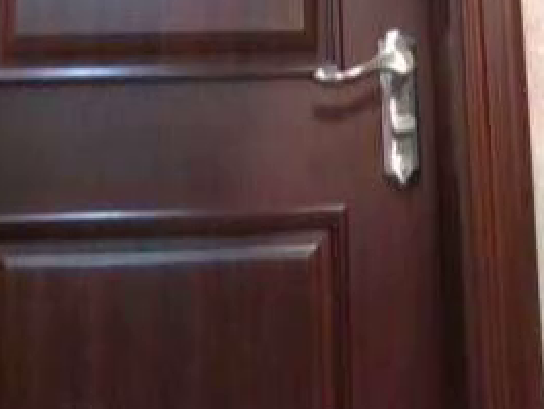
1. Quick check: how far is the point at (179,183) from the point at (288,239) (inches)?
About 5.5 in.
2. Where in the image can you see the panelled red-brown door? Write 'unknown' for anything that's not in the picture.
(157,142)
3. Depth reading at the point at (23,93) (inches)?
About 33.0 in.
